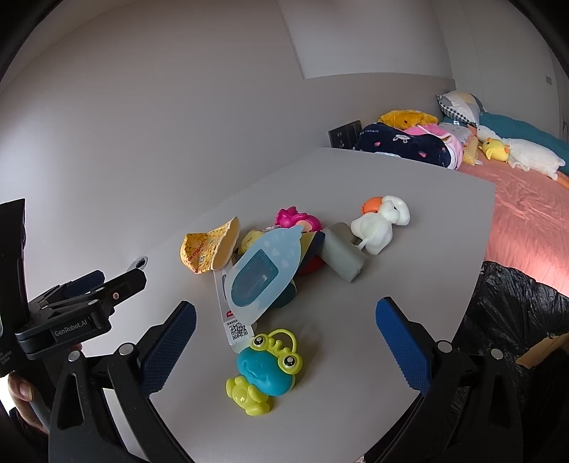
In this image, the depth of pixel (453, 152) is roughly 644 mm.
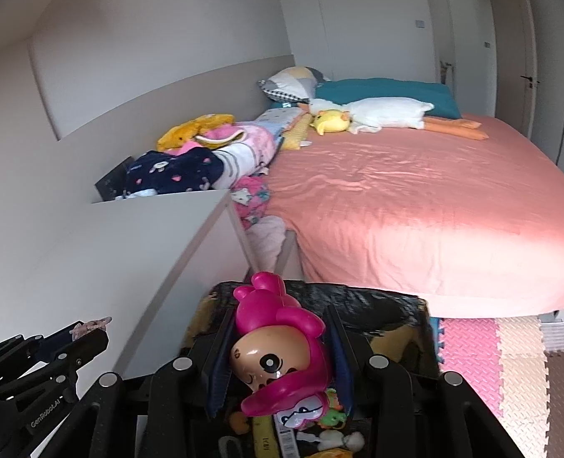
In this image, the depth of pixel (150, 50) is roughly 706 mm.
